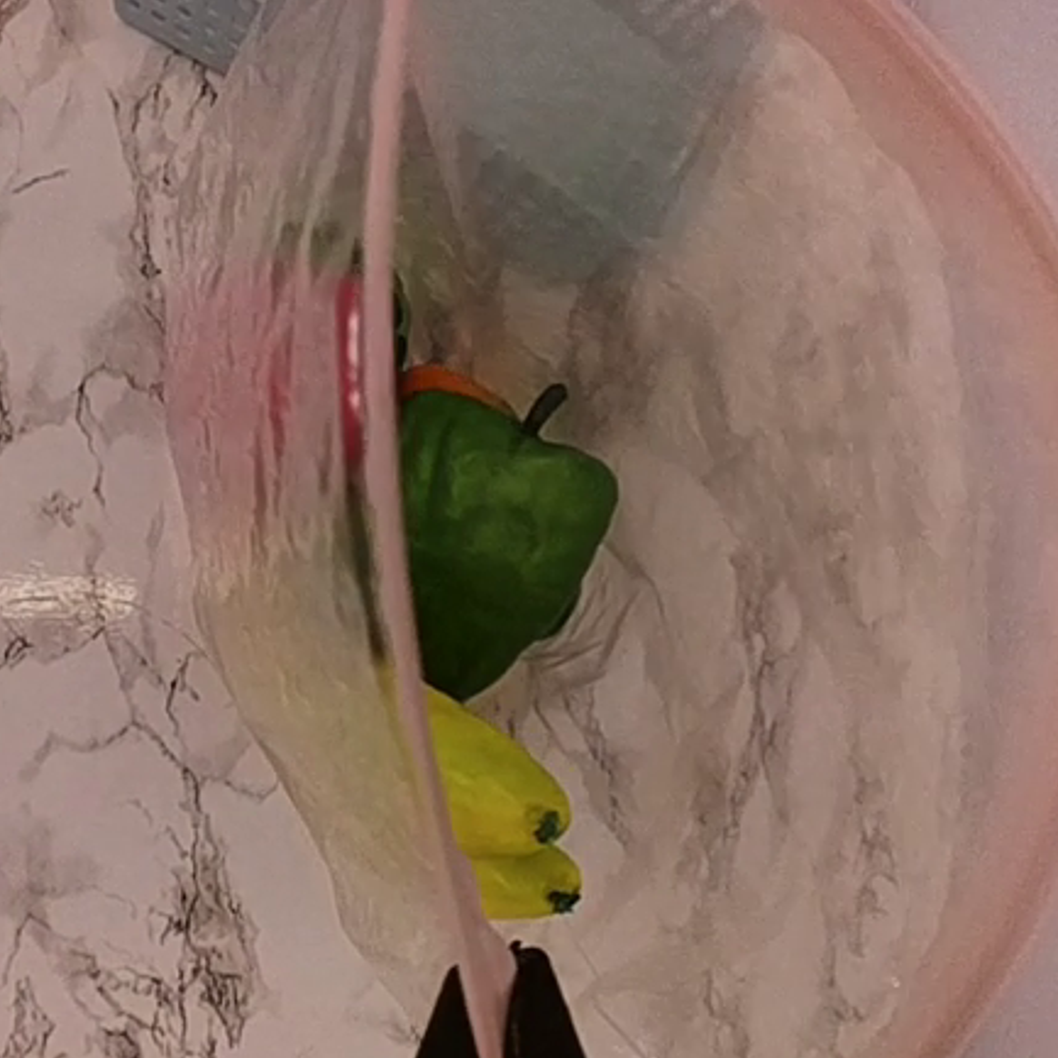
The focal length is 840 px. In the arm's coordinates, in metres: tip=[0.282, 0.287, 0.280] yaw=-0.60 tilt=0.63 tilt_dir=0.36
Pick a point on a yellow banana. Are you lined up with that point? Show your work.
Yellow banana: at (536, 883)
Going straight down, the gripper lands at: (230, 725)
Offset right in the picture ≈ 0.029 m
Offset up in the picture ≈ -0.001 m
Picture right, in the arm's axes = (cos(yaw), sin(yaw)) = (cos(-0.60), sin(-0.60)) = (0.825, -0.565)
Picture up, in the arm's axes = (-sin(yaw), cos(yaw)) = (0.565, 0.825)
Move = offset right × picture right + offset up × picture up = 0.029 × (0.825, -0.565) + (-0.001) × (0.565, 0.825) = (0.023, -0.017) m
Goal = tip + move = (0.282, 0.287) + (0.023, -0.017) = (0.305, 0.270) m
Distance to move = √(0.023² + (-0.017)²) = 0.029 m
Lined up (within 0.02 m)? 0.029 ≥ 0.02, so no
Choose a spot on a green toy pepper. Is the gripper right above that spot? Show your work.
Green toy pepper: at (509, 509)
Going straight down, the gripper lands at: (230, 725)
Offset right in the picture ≈ 0.052 m
Offset up in the picture ≈ 0.072 m
Picture right, in the arm's axes = (cos(yaw), sin(yaw)) = (cos(-0.60), sin(-0.60)) = (0.825, -0.565)
Picture up, in the arm's axes = (-sin(yaw), cos(yaw)) = (0.565, 0.825)
Move = offset right × picture right + offset up × picture up = 0.052 × (0.825, -0.565) + 0.072 × (0.565, 0.825) = (0.084, 0.030) m
Goal = tip + move = (0.282, 0.287) + (0.084, 0.030) = (0.366, 0.317) m
Distance to move = √(0.084² + 0.030²) = 0.089 m
Lined up (within 0.02 m)? 0.089 ≥ 0.02, so no
